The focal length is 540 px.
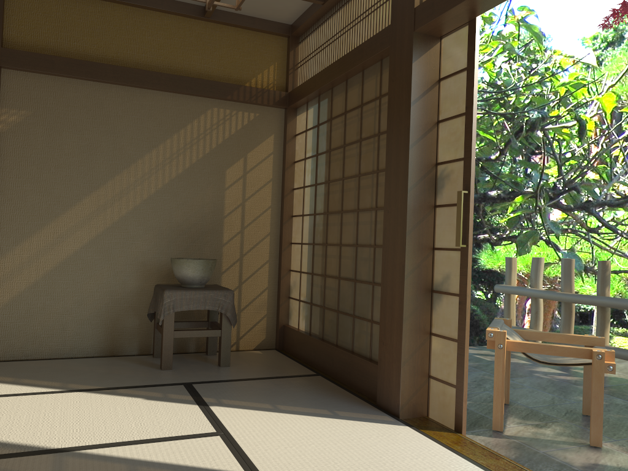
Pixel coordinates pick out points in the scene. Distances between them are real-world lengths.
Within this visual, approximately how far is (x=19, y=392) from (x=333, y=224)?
2.38m

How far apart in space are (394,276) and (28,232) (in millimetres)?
2891

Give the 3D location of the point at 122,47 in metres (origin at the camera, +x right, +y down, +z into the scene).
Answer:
(-1.58, -1.56, 4.51)

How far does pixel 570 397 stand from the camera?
13.4ft

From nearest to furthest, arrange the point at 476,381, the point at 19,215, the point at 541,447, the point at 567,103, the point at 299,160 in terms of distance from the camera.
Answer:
1. the point at 541,447
2. the point at 19,215
3. the point at 476,381
4. the point at 299,160
5. the point at 567,103

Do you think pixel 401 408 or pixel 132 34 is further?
pixel 132 34

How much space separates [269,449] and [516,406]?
2061 mm

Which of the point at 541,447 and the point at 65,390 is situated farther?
the point at 65,390

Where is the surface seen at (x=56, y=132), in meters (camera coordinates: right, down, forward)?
(-2.04, -0.81, 4.30)

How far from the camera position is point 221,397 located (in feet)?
11.1

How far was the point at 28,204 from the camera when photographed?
4.23 metres

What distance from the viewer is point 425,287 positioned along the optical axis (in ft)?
10.4

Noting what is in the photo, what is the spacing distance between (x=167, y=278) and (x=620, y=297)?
21.1ft

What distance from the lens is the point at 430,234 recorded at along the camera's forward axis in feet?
10.5

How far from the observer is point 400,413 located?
310 centimetres

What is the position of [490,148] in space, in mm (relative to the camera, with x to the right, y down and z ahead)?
(2875, -1415, 8869)

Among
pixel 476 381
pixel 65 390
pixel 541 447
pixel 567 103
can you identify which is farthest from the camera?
pixel 567 103

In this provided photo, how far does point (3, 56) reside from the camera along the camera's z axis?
4.10 m

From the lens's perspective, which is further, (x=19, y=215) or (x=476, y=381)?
(x=476, y=381)

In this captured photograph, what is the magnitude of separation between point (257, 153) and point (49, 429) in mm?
2957

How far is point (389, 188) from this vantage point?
3.31 meters

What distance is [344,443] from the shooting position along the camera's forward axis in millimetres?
2662

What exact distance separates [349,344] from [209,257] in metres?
1.59
